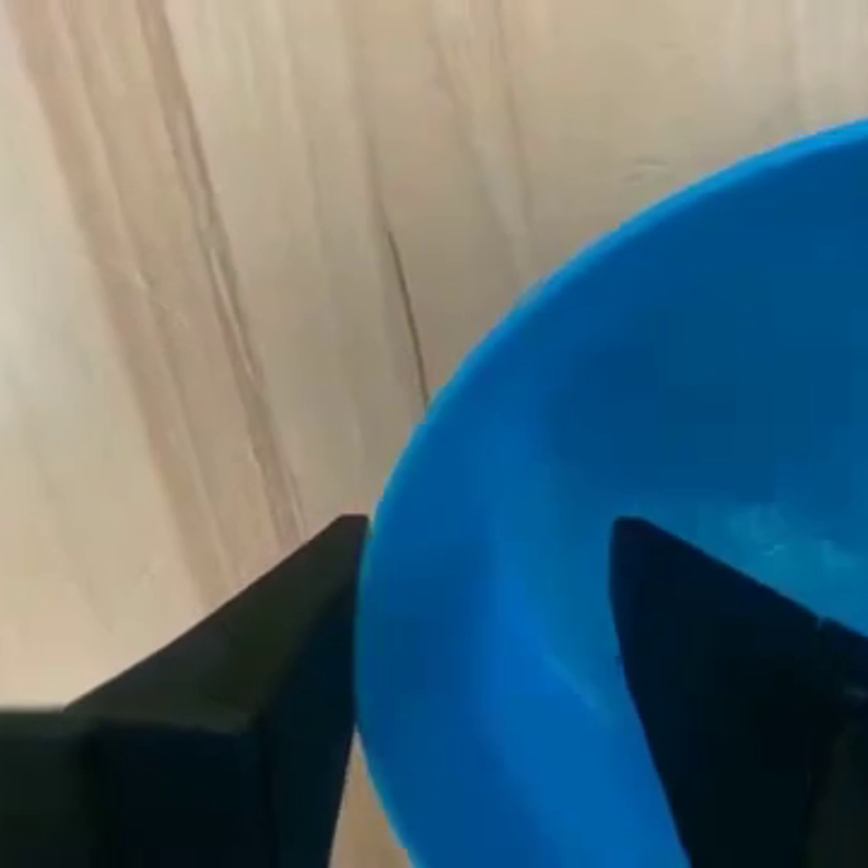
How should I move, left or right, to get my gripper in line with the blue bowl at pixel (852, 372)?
right
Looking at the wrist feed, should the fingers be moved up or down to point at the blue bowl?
up
